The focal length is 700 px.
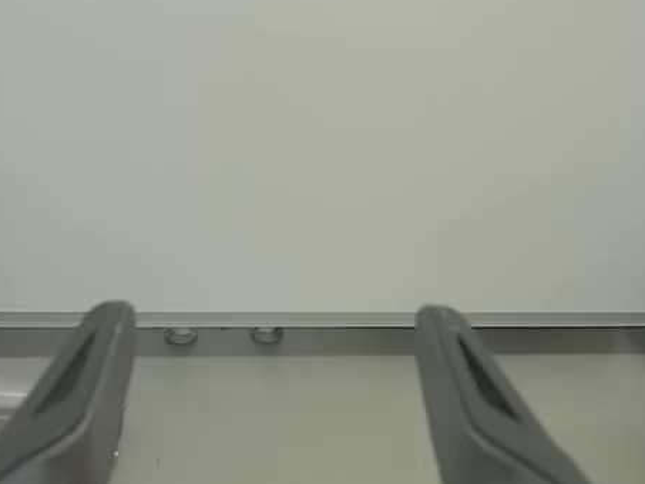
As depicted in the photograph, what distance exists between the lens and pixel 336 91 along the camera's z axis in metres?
0.64

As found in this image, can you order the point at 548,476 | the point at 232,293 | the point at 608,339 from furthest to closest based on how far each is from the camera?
the point at 608,339 > the point at 232,293 > the point at 548,476

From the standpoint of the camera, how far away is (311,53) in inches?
24.11

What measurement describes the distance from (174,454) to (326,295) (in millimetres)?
233

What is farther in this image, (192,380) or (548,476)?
(192,380)

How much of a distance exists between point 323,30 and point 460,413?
55.6cm

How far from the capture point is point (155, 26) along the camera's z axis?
0.57 meters

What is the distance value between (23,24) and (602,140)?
0.55 metres

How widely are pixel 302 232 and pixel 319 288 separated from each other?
74 mm

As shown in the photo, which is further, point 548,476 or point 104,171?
point 104,171

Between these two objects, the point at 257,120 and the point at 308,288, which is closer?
the point at 257,120

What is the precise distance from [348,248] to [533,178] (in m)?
0.20

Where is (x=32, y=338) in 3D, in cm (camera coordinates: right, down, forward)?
(-33.3, 11.0, 76.2)

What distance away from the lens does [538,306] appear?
811 mm

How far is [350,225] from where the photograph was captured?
711 mm

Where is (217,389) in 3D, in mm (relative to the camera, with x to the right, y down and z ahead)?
(-117, 165, 759)

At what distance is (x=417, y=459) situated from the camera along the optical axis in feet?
2.31

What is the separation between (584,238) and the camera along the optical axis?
30.31 inches

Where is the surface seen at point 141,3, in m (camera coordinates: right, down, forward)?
(-0.147, -0.195, 0.565)

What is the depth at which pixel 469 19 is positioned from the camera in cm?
62.2

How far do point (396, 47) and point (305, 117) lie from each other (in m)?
0.10

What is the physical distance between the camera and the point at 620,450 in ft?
2.48

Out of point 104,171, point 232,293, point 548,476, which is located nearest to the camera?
point 548,476
